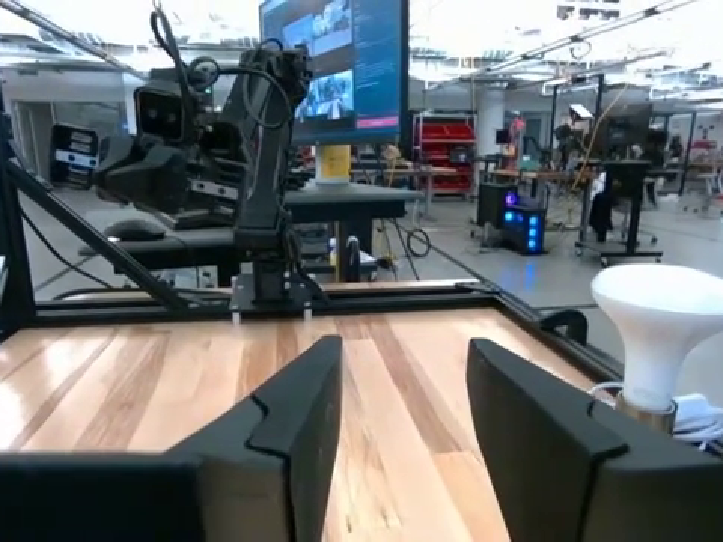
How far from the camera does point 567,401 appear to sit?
7.4 cm

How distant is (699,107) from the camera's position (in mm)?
5682

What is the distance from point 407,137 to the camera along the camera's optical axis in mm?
1031

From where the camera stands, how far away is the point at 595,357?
0.60 metres

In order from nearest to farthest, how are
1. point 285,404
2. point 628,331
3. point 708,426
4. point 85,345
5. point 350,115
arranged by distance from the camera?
point 285,404
point 628,331
point 708,426
point 85,345
point 350,115

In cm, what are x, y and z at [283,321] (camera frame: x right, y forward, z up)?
(-11.9, 74.7, -7.7)

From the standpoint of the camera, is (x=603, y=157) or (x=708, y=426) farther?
(x=603, y=157)

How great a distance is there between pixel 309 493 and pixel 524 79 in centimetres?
634.5

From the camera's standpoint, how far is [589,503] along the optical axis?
0.197ft

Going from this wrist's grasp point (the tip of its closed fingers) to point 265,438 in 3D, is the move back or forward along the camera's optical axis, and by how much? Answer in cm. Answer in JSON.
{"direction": "back", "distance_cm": 4.7}

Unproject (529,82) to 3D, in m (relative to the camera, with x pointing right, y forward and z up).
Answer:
(1.954, 5.678, 2.201)

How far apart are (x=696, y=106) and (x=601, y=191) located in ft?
7.07

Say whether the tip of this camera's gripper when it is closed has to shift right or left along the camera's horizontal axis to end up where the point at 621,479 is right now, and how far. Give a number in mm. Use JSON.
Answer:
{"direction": "right", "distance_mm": 19}

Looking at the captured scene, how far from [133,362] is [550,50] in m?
6.11

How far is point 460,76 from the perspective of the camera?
220.62 inches

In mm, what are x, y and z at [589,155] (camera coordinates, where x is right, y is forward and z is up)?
(2208, 4719, 1116)

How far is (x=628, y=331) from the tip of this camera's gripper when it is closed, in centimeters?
29.0

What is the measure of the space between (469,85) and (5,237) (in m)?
5.74

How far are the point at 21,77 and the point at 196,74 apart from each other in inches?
224.63

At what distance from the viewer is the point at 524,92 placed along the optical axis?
577.0 cm

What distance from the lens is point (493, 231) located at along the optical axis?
544.5 centimetres

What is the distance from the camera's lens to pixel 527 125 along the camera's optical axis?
229.94 inches

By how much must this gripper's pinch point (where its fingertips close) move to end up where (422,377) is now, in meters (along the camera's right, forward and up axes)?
(0.061, 0.462, -0.105)

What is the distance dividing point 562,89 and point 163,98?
6.15m

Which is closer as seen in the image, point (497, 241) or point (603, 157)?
point (603, 157)

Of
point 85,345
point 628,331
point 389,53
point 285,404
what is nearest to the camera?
point 285,404

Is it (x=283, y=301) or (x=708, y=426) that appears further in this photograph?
(x=283, y=301)
